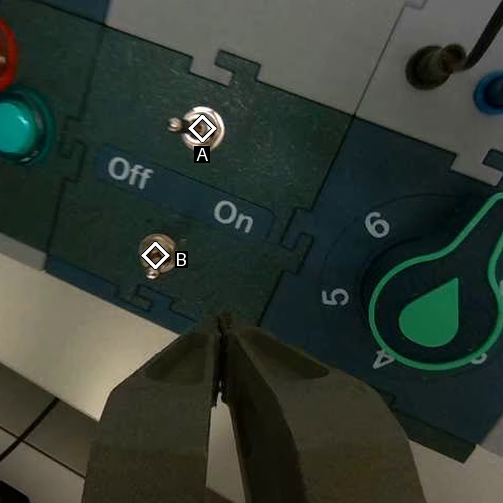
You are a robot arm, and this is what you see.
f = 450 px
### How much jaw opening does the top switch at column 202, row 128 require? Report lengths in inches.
0.7 inches

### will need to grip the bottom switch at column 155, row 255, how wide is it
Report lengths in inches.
0.7 inches

